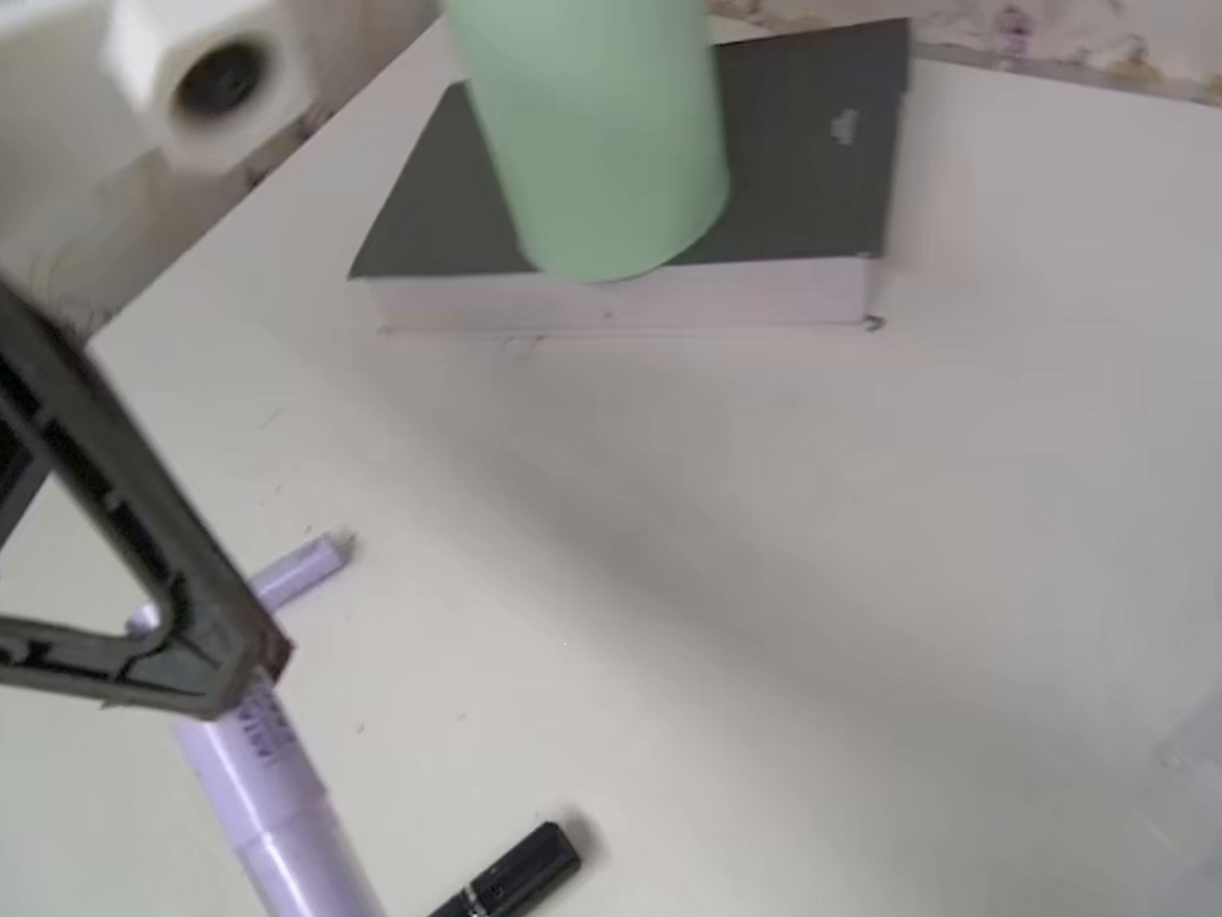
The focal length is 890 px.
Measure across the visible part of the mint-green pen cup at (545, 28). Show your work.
True span ~ 10.1 cm
Opposite edges: (454, 40), (704, 9)
Span in pixels = sqrt((704 - 454)**2 + (40 - 9)**2) = 252 px
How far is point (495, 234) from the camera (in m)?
0.467
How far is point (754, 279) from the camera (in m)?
0.405
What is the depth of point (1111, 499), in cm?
33.4
